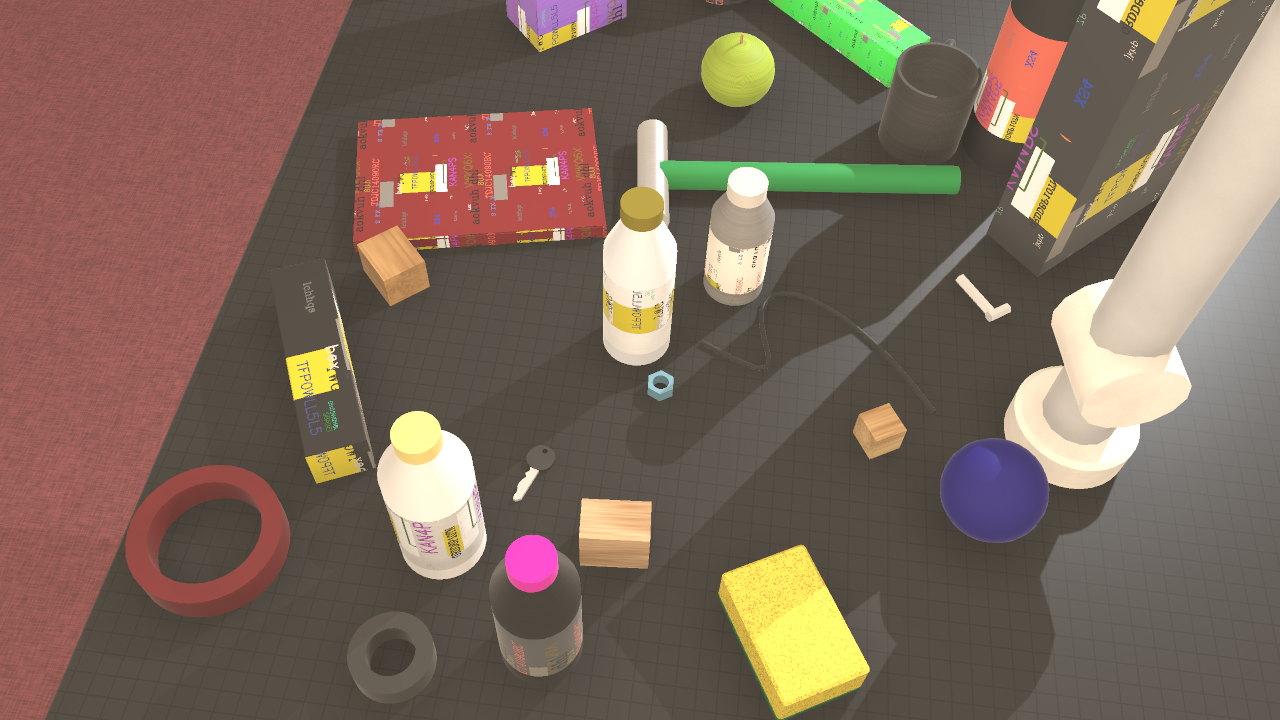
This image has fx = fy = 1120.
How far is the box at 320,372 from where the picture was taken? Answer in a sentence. Relative to the camera, the box at 320,372 sits at a depth of 81.9 centimetres.
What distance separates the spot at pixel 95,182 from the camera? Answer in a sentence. The range from the camera to the spot at pixel 95,182 is 216.2 centimetres.
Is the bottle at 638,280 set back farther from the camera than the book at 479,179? no
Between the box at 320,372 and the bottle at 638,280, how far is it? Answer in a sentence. Taking depth into account, the bottle at 638,280 and the box at 320,372 are 24.3 centimetres apart.
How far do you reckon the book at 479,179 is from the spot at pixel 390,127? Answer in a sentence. The vector from the book at 479,179 to the spot at pixel 390,127 has a length of 10.4 centimetres.
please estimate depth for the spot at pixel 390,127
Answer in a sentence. The spot at pixel 390,127 has a depth from the camera of 100.3 centimetres.
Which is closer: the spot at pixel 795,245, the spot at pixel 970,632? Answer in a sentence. Checking the spot at pixel 795,245 against the spot at pixel 970,632, the one with less depth is the spot at pixel 970,632.
